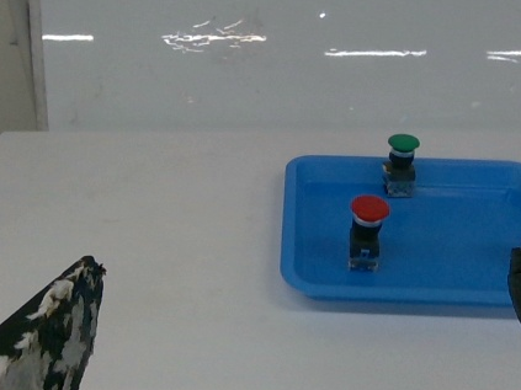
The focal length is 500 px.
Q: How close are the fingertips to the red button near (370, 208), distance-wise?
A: 392 millimetres
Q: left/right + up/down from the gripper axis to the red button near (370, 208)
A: right 92 millimetres and down 216 millimetres
